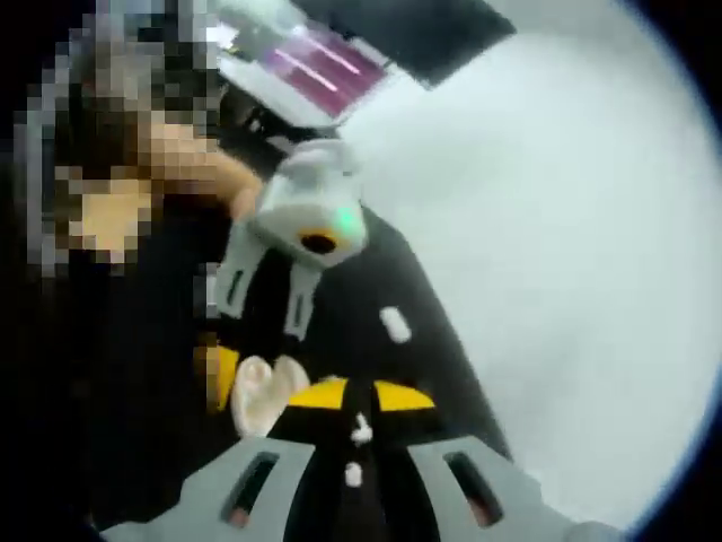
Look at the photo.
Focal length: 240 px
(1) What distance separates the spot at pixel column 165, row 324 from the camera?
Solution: ~5.3 in
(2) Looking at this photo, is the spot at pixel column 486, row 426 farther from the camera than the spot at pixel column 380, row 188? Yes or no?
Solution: no
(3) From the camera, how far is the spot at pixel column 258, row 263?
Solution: ~6.6 in
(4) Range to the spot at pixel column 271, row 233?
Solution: ~6.2 in
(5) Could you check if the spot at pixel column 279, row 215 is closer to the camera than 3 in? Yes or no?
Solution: no
